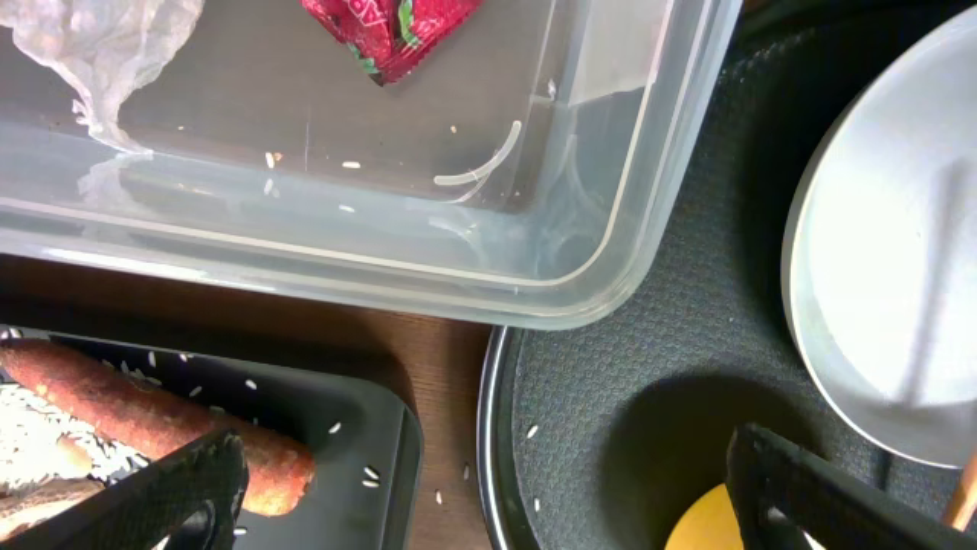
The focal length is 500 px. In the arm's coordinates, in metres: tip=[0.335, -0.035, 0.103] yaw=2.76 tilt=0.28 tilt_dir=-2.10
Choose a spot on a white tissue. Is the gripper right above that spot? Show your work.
White tissue: at (99, 45)
Going straight down, the gripper lands at: (476, 310)
Offset right in the image ~ -0.122 m
Offset up in the image ~ 0.093 m
Image right, in the arm's axes = (cos(yaw), sin(yaw)) = (cos(2.76), sin(2.76)) = (-0.928, 0.372)
Image up, in the arm's axes = (-sin(yaw), cos(yaw)) = (-0.372, -0.928)
Move = offset right * image right + offset up * image up = -0.122 * (-0.928, 0.372) + 0.093 * (-0.372, -0.928) = (0.079, -0.132) m
Target = tip + move = (0.335, -0.035) + (0.079, -0.132) = (0.414, -0.167) m
Distance to move = sqrt(0.079**2 + (-0.132)**2) = 0.154 m
Lined up (within 0.02 m)? 0.154 >= 0.02, so no
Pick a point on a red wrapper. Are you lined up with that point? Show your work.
Red wrapper: at (390, 28)
Going straight down, the gripper lands at: (476, 310)
Offset right in the image ~ -0.030 m
Offset up in the image ~ 0.101 m
Image right, in the arm's axes = (cos(yaw), sin(yaw)) = (cos(2.76), sin(2.76)) = (-0.928, 0.372)
Image up, in the arm's axes = (-sin(yaw), cos(yaw)) = (-0.372, -0.928)
Move = offset right * image right + offset up * image up = -0.030 * (-0.928, 0.372) + 0.101 * (-0.372, -0.928) = (-0.010, -0.105) m
Target = tip + move = (0.335, -0.035) + (-0.010, -0.105) = (0.325, -0.140) m
Distance to move = sqrt((-0.010)**2 + (-0.105)**2) = 0.105 m
Lined up (within 0.02 m)? 0.105 >= 0.02, so no
